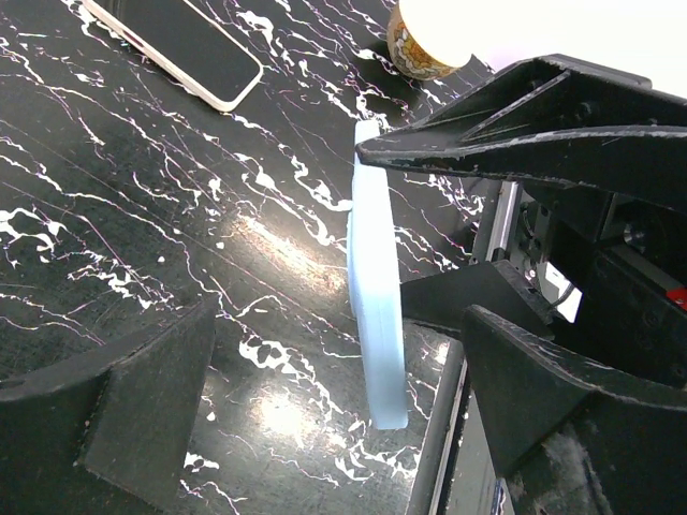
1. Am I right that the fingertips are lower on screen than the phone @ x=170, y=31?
Yes
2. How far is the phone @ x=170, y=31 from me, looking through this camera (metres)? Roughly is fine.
About 0.38 m
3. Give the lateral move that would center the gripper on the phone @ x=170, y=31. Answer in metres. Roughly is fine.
0.16 m left
